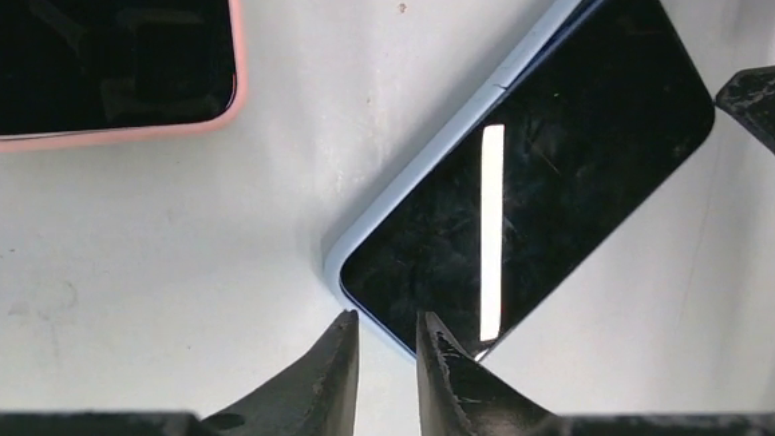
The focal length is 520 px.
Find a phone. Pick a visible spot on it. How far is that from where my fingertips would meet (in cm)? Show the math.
Where the fingertips would meet: pixel (386, 325), depth ~ 14.9 cm
Phone: pixel (546, 159), depth ~ 18.9 cm
Forward = object depth - fingertip depth = 18.9 - 14.9 = 4.0 cm
Right of the fingertips ~ 5.8 cm
Down from the fingertips ~ -5.5 cm
Distance = sqrt(forward**2 + right**2 + down**2) = sqrt(4.0**2 + 5.8**2 + (-5.5)**2) = 8.9 cm
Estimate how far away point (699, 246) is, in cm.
25.7
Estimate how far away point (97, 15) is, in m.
0.12
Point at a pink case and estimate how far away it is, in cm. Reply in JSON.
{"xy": [56, 139], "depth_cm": 13.0}
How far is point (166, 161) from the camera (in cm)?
15.1
